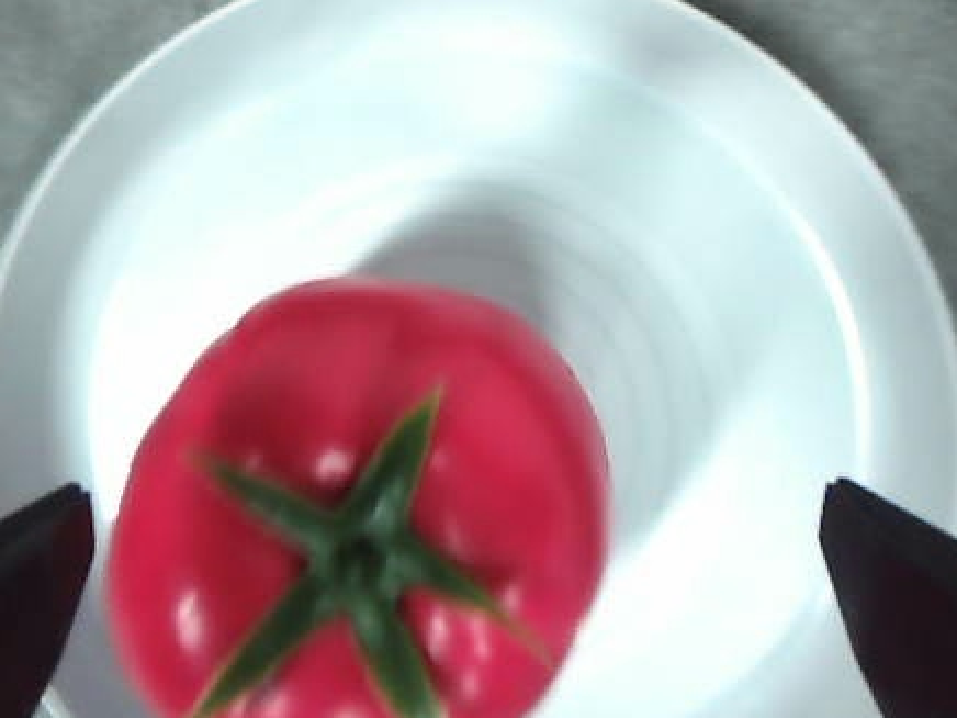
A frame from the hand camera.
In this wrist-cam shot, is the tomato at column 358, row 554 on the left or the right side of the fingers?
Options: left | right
left
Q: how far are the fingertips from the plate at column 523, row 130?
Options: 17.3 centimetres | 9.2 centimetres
9.2 centimetres
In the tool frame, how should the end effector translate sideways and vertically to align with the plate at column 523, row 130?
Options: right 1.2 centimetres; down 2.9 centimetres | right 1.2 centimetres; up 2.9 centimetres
right 1.2 centimetres; up 2.9 centimetres
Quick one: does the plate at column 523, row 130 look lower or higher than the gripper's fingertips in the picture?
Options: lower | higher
higher
